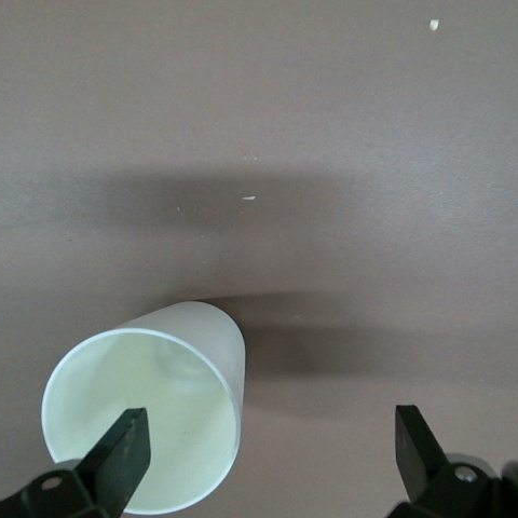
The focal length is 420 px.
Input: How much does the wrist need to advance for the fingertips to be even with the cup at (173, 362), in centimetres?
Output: 7.3 centimetres.
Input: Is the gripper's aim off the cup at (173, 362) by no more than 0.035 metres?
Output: No.
